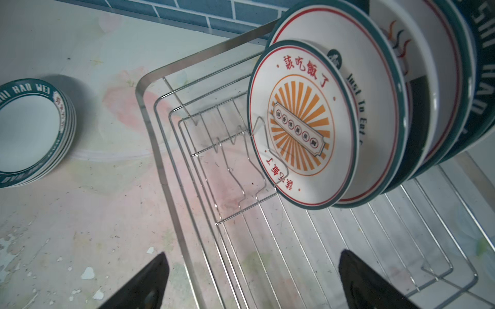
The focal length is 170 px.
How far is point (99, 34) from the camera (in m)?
0.372
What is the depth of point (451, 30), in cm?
12.1
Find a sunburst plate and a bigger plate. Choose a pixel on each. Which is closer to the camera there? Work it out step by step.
Sunburst plate: at (302, 125), depth ≈ 19.6 cm
Bigger plate: at (375, 112), depth ≈ 13.5 cm
Depths: 13.5 < 19.6
Closer: bigger plate
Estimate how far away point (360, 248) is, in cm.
27.5
